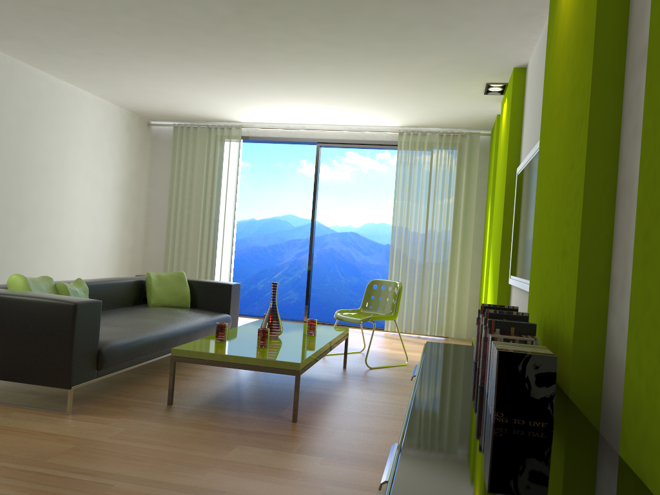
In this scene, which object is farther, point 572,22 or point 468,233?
point 468,233

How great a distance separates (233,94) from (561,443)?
18.3ft

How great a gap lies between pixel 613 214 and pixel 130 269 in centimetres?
698

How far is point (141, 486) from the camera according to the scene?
2319 mm

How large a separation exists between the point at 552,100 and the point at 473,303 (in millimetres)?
4809

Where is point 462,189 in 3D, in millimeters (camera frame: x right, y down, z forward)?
(1656, -729, 7145)

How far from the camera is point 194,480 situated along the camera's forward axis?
2.41m

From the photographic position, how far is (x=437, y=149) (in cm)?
718

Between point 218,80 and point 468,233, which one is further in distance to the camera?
point 468,233

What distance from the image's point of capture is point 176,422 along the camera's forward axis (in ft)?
10.3

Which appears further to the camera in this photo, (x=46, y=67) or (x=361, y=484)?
(x=46, y=67)

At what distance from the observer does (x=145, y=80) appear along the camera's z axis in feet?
19.7

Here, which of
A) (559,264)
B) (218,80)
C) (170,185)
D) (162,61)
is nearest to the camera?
(559,264)

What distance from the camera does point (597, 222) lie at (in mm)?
1905

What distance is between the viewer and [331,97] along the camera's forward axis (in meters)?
6.12

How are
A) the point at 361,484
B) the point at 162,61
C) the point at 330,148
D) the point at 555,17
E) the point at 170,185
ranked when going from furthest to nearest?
the point at 330,148 → the point at 170,185 → the point at 162,61 → the point at 555,17 → the point at 361,484

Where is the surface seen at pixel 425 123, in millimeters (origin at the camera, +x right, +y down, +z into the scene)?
(1164, -1519, 6997)

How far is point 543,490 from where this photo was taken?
1105 millimetres

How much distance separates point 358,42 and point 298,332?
2.31 meters

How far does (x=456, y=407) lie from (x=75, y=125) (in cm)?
609

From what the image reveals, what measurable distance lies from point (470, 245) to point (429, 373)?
5.18m

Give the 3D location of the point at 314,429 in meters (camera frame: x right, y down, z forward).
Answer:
(-0.08, 1.02, 3.20)

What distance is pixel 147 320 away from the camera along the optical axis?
173 inches
